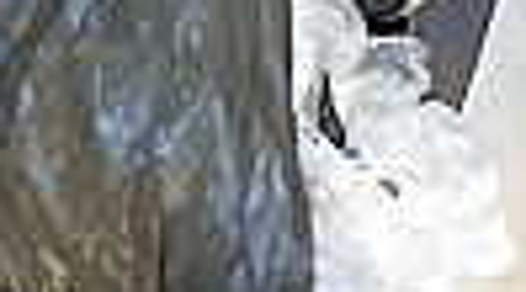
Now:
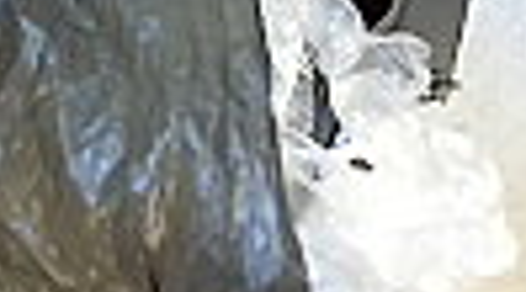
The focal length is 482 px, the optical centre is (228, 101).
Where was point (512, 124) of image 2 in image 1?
[510, 192]
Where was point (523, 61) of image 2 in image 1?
out of view
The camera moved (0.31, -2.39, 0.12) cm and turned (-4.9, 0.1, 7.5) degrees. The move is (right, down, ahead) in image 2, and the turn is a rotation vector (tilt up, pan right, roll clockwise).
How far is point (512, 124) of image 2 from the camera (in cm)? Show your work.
In image 1: (510, 192)
Lens distortion: small
Without the rotation = (510, 192) rotated by (4.9, -0.1, -7.5) degrees = (513, 113)
Parallax in y = 113 - 124 = -11 px
Pixels from centre = 113 - 101 = 12 px
Depth = (focal length * move down - pixels from centre * move ahead) / parallax = (482 * (-2.39) - 12 * 0.12) / (-11) = (-1151.98 - 1.44) / (-11) = -1153.42 / (-11) = 104.9 cm
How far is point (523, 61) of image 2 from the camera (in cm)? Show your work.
In image 1: out of view, so can't triangulate
Depth ≈ 104.1 cm
